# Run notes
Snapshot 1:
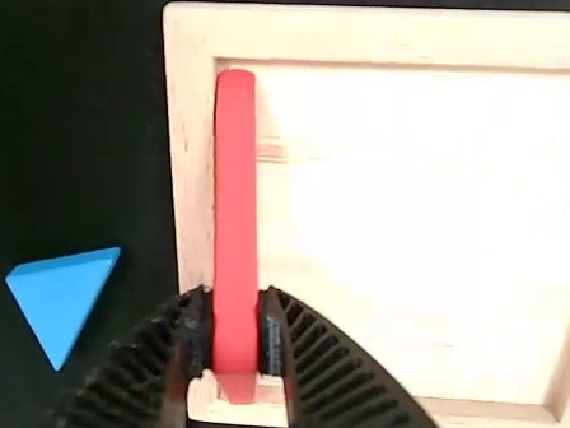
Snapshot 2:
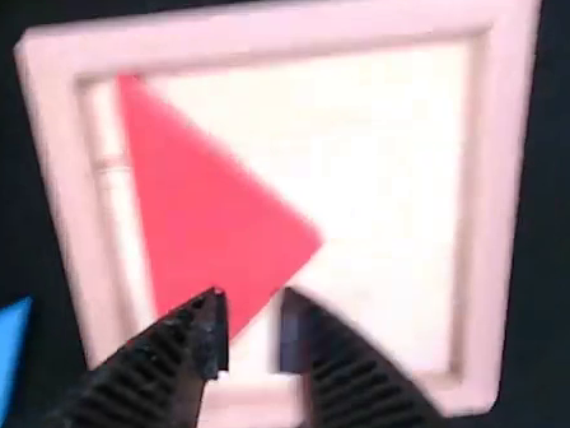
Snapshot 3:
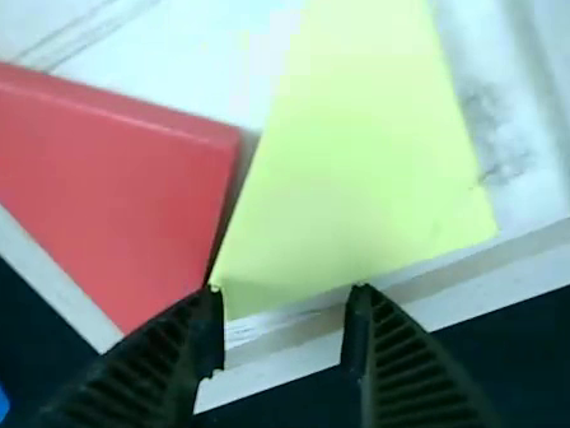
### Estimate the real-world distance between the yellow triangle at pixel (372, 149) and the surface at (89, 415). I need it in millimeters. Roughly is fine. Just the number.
67

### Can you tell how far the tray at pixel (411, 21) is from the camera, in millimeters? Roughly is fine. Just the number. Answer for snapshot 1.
134

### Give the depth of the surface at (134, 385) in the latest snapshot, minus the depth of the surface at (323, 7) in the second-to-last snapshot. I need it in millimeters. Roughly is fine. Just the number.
-47

